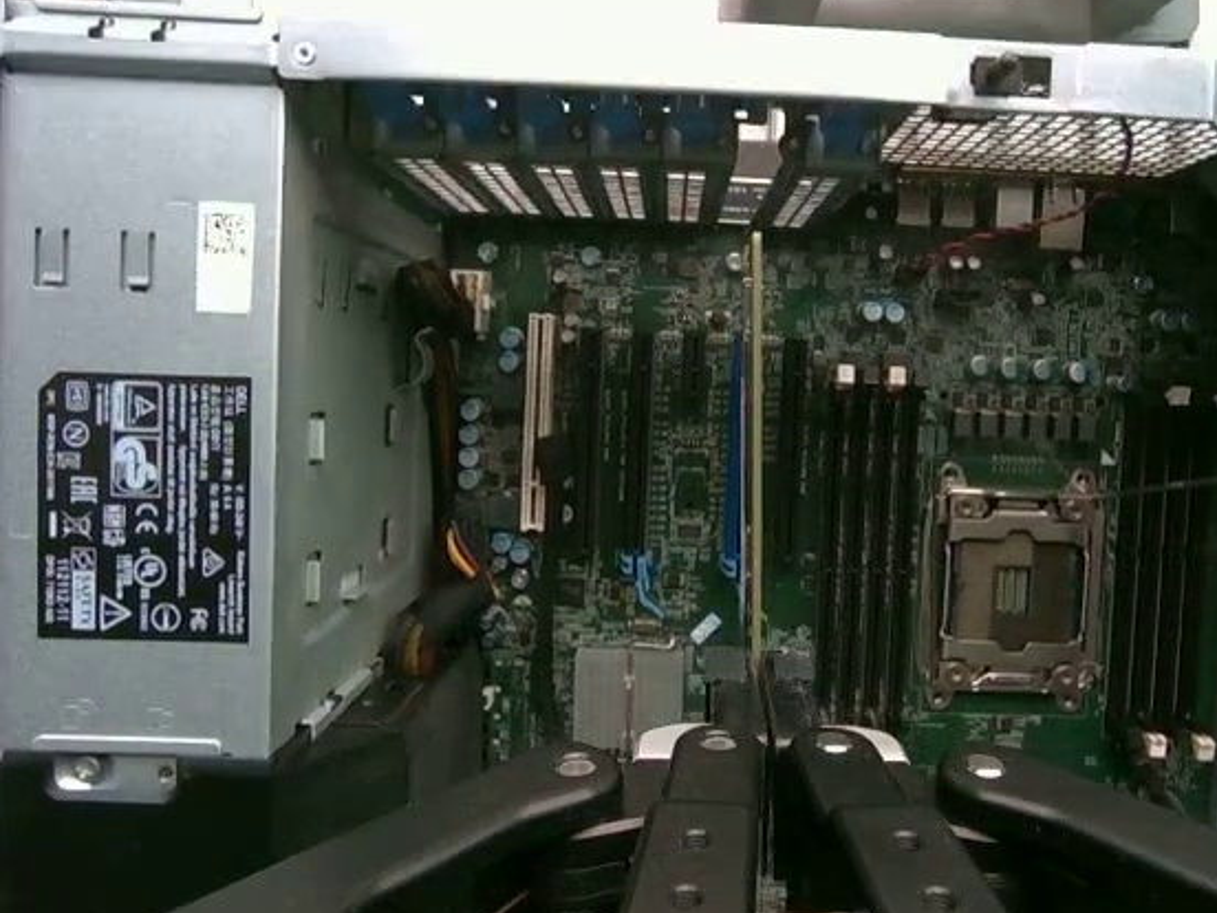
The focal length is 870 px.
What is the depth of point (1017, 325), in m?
0.360
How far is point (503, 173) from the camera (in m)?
0.270
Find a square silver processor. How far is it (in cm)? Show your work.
Location: (1010, 598)
Edges: (1009, 690), (1014, 494)
Span in pixels = sqrt((1014 - 1009)^2 + (690 - 494)^2) = 196 px
Real span ≈ 8.2 cm
Depth = focal length * real span / span in pixels = 870 * 8.2 / 196 = 36.4 cm
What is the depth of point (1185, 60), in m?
0.207
